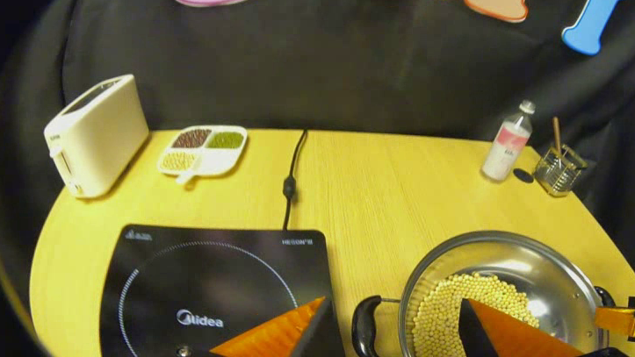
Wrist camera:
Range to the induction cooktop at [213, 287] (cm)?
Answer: 25.2 centimeters
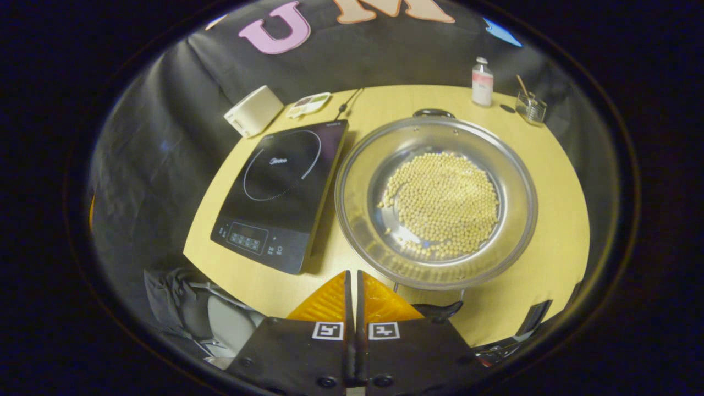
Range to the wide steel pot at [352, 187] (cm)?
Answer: 24.6 centimeters
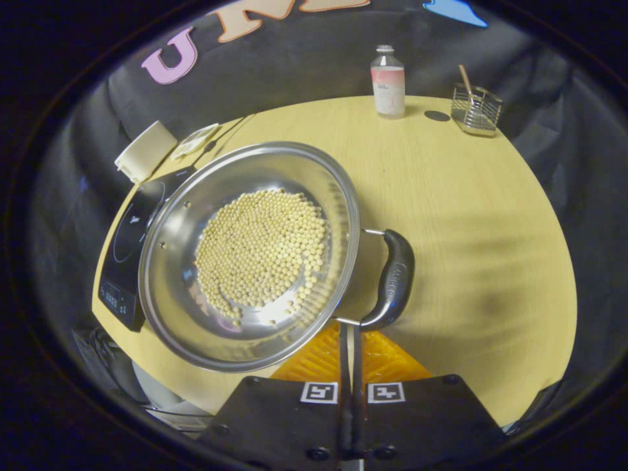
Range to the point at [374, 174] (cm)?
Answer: 27.7 centimeters
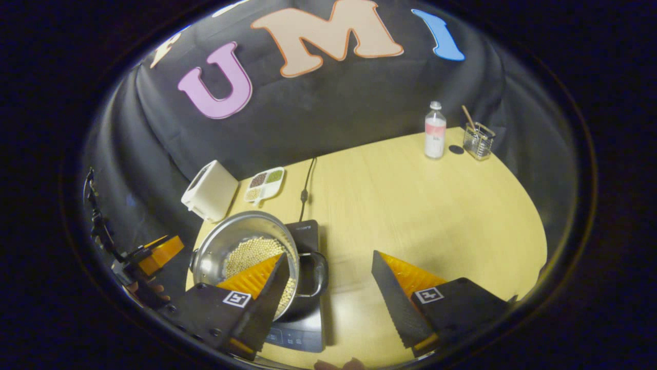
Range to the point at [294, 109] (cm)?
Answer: 44.3 centimeters
